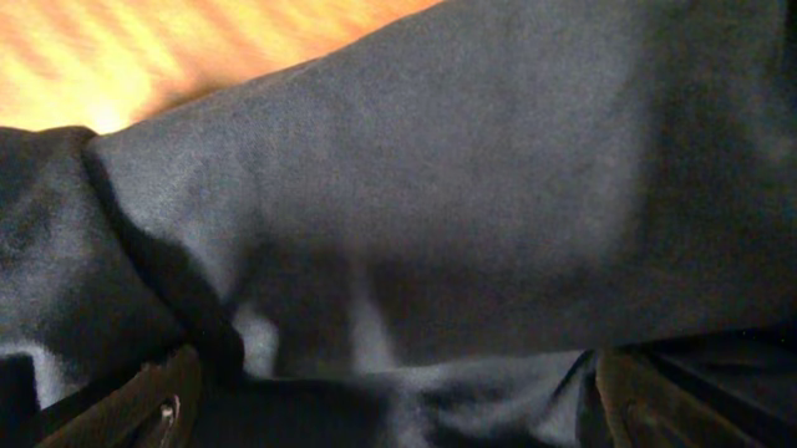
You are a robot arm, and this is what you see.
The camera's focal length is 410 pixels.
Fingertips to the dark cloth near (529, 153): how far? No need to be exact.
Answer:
The distance separating the dark cloth near (529, 153) from the fingertips is 2 in.
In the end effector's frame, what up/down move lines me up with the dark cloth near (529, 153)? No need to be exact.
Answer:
The up/down move of the end effector in its own frame that lines it up with the dark cloth near (529, 153) is 2 in up.
